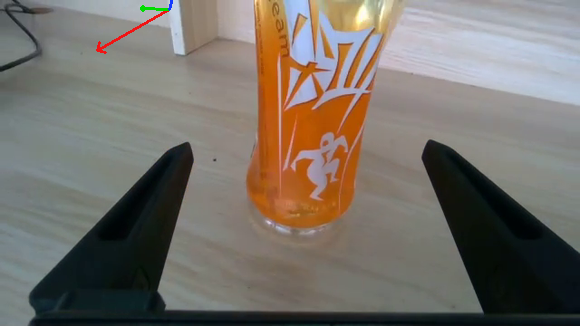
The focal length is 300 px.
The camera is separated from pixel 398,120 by 31.2 centimeters.
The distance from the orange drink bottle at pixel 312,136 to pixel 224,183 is 11.0 centimeters.
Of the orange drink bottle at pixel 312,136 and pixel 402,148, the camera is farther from pixel 402,148.
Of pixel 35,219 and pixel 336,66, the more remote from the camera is pixel 35,219.
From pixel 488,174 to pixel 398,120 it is 9.7 centimeters.
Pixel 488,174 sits 25.6 centimeters from the camera.
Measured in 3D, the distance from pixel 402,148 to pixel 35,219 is 28.2 centimeters.
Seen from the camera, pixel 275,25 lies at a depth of 10.9 centimeters.
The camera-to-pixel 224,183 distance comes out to 22.2 centimeters.
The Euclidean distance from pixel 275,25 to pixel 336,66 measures 2.7 centimeters.
